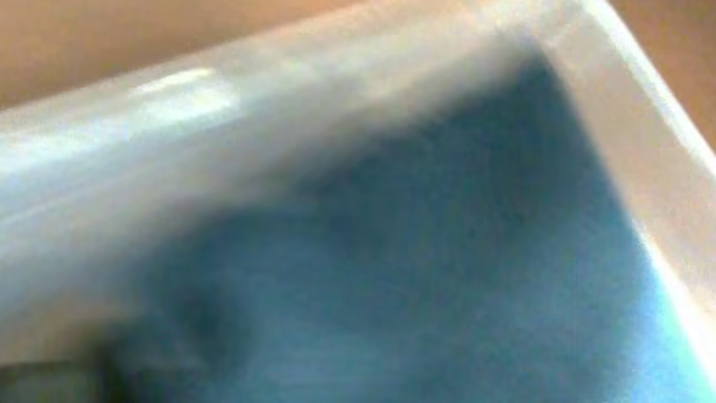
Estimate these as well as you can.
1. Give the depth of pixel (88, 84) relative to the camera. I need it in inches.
11.6 in
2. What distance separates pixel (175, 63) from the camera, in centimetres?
32.1 cm
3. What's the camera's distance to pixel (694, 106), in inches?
19.5 in
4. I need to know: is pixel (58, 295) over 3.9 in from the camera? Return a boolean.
true
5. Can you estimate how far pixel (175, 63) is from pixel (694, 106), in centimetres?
41.2 cm
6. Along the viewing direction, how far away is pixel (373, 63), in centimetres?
37.6 cm
